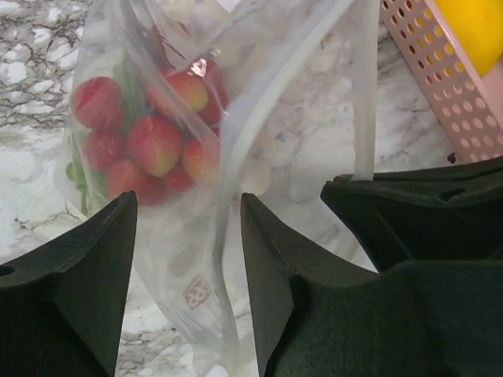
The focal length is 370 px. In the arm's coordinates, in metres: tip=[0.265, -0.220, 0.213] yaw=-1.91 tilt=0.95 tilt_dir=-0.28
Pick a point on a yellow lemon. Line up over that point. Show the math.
Yellow lemon: pixel (472, 5)
Going straight down, the gripper lands at: (214, 188)
Gap right in the picture: about 0.194 m
Gap up in the picture: about 0.137 m
Picture right, in the arm's axes = (cos(yaw), sin(yaw)) = (cos(-1.91), sin(-1.91)) = (-0.333, -0.943)
Picture up, in the arm's axes = (-sin(yaw), cos(yaw)) = (0.943, -0.333)
Move = gap right * picture right + gap up * picture up = 0.194 * (-0.333, -0.943) + 0.137 * (0.943, -0.333) = (0.065, -0.229) m
Target = tip + move = (0.265, -0.220) + (0.065, -0.229) = (0.330, -0.449) m
Distance to move = sqrt(0.065^2 + (-0.229)^2) = 0.238 m
Lined up already (within 0.02 m)? 0.238 >= 0.02, so no
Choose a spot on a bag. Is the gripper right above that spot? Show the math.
Bag: pixel (160, 39)
Going straight down, the gripper lands at: (214, 188)
Gap right in the picture: about -0.049 m
Gap up in the picture: about 0.135 m
Picture right, in the arm's axes = (cos(yaw), sin(yaw)) = (cos(-1.91), sin(-1.91)) = (-0.333, -0.943)
Picture up, in the arm's axes = (-sin(yaw), cos(yaw)) = (0.943, -0.333)
Move = gap right * picture right + gap up * picture up = -0.049 * (-0.333, -0.943) + 0.135 * (0.943, -0.333) = (0.144, 0.001) m
Target = tip + move = (0.265, -0.220) + (0.144, 0.001) = (0.409, -0.219) m
Distance to move = sqrt(0.144^2 + 0.001^2) = 0.144 m
Lined up (within 0.02 m)? 0.144 >= 0.02, so no
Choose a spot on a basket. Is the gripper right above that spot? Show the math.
Basket: pixel (467, 103)
Going straight down, the gripper lands at: (214, 188)
Gap right in the picture: about 0.193 m
Gap up in the picture: about 0.066 m
Picture right, in the arm's axes = (cos(yaw), sin(yaw)) = (cos(-1.91), sin(-1.91)) = (-0.333, -0.943)
Picture up, in the arm's axes = (-sin(yaw), cos(yaw)) = (0.943, -0.333)
Move = gap right * picture right + gap up * picture up = 0.193 * (-0.333, -0.943) + 0.066 * (0.943, -0.333) = (-0.002, -0.204) m
Target = tip + move = (0.265, -0.220) + (-0.002, -0.204) = (0.263, -0.424) m
Distance to move = sqrt((-0.002)^2 + (-0.204)^2) = 0.204 m
Lined up (within 0.02 m)? 0.204 >= 0.02, so no
